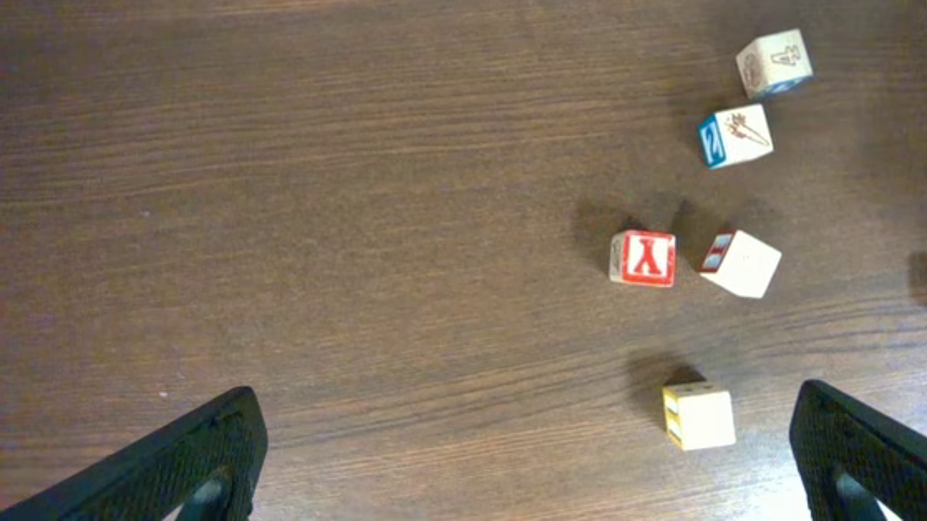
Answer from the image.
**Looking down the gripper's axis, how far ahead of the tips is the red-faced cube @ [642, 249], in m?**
0.203 m

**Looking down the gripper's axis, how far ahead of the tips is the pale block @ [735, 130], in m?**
0.245 m

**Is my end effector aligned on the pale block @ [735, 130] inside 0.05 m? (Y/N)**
N

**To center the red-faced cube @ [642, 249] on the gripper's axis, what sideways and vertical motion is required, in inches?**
right by 2.5 in, down by 3.1 in

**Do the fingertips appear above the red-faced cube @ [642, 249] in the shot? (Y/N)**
N

